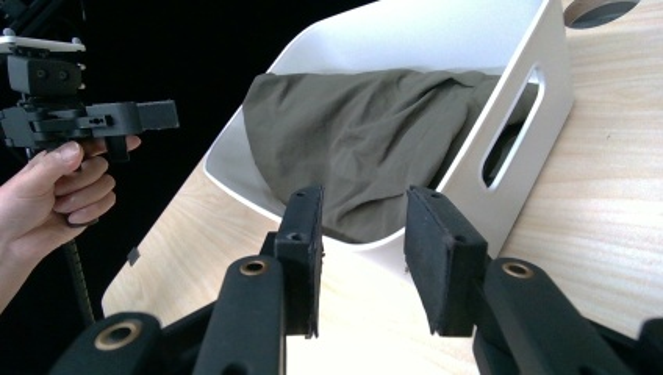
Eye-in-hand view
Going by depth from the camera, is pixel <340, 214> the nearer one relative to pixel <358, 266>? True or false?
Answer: True
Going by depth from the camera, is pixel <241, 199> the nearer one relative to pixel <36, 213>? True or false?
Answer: True
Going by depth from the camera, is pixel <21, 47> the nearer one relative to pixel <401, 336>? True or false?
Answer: False
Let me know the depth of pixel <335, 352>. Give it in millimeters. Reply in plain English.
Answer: Estimated at 242 mm.
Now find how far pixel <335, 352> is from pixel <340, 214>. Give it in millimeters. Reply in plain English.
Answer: ~101 mm
